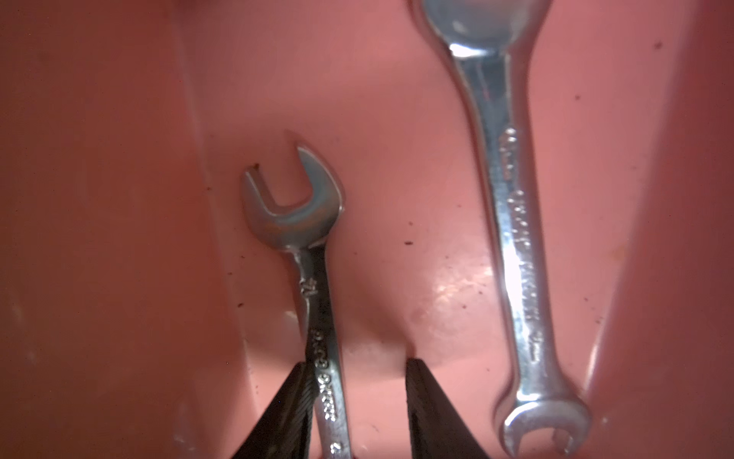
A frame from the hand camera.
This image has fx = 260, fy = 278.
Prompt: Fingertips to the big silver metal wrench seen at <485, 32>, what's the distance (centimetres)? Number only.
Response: 10.6

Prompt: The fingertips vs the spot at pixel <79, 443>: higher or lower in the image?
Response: higher

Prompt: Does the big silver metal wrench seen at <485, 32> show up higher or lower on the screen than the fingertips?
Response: higher

